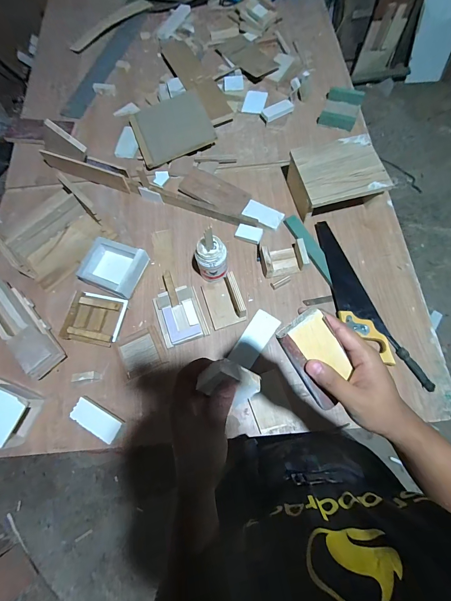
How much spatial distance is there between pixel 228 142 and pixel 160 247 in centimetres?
42.9

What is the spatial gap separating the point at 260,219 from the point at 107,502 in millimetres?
1332

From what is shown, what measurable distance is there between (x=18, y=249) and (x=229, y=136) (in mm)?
727

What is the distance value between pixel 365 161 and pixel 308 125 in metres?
0.285

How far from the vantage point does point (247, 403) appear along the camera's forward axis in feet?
2.197

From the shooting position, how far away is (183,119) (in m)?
0.915

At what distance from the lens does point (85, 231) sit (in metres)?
0.841

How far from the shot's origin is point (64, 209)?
814 mm

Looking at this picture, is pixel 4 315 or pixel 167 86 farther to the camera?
pixel 167 86

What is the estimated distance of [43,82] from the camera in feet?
3.502

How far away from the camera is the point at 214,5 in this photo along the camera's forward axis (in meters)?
1.156

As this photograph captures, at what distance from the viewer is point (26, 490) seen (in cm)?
122.5

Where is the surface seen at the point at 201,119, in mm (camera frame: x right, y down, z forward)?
(-76, -580, 903)

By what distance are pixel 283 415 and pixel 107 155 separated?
95.9 centimetres

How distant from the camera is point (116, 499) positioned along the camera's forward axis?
48.71 inches

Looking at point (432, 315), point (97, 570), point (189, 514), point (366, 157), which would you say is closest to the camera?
point (189, 514)

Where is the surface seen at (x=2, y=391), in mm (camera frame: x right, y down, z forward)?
(-489, 199, 620)

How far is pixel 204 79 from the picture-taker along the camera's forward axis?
100.4 centimetres

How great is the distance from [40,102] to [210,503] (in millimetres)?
1365

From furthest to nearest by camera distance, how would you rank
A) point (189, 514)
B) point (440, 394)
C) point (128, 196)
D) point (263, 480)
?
point (128, 196) > point (440, 394) > point (263, 480) > point (189, 514)

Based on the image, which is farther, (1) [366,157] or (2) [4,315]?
(1) [366,157]

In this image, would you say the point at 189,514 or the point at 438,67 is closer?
the point at 189,514

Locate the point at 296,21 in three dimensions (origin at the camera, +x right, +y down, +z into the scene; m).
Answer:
(0.282, -1.114, 1.127)
